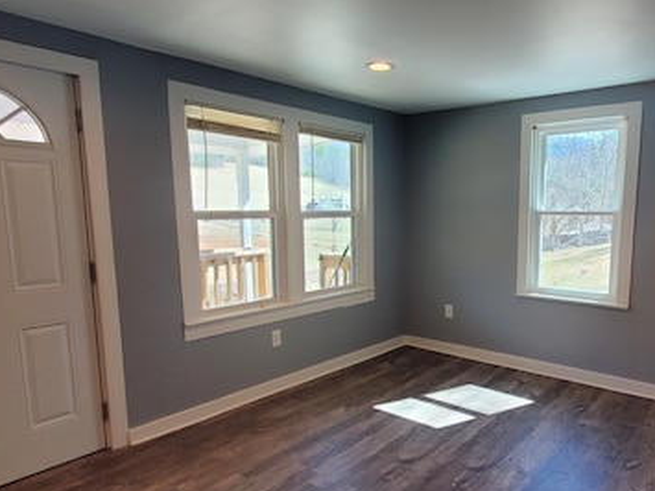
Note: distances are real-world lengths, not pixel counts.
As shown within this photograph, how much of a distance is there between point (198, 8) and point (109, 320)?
1725 mm

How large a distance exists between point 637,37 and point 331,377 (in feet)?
10.4

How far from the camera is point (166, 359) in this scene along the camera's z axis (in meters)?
3.20

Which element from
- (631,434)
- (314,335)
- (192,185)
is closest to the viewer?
(631,434)

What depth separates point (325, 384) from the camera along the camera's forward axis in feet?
12.6

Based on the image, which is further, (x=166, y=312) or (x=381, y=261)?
(x=381, y=261)

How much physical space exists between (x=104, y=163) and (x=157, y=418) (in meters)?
1.53

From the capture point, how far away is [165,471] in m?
2.73

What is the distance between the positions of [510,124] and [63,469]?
3.77m

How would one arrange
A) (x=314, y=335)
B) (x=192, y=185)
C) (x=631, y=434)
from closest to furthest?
(x=631, y=434), (x=192, y=185), (x=314, y=335)

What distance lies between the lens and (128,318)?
3.06 m

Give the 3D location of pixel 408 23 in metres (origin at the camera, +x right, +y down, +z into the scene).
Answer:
(0.41, -1.05, 2.34)

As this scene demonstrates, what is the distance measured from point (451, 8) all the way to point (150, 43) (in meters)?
1.70

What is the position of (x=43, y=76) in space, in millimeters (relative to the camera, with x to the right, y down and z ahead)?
(-1348, -817, 2784)

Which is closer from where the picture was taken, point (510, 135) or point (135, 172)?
point (135, 172)

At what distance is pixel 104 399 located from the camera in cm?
301

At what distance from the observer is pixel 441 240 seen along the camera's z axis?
441cm

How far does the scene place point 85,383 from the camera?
116 inches

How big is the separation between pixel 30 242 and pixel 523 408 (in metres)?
3.05

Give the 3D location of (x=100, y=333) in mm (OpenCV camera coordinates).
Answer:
(-1222, 510, 2985)

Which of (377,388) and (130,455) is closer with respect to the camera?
(130,455)

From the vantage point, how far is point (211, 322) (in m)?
3.38

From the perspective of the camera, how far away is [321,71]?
129 inches
